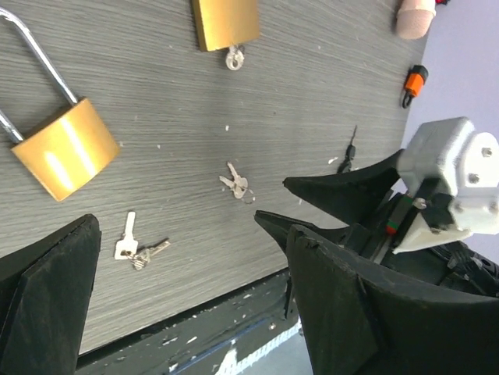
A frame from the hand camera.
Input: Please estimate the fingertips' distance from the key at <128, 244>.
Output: Approximately 14.5 cm.
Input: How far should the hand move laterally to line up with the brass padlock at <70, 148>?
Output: I'd say 8.0 cm left.
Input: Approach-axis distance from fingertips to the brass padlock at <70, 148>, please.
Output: Close to 7.4 cm.
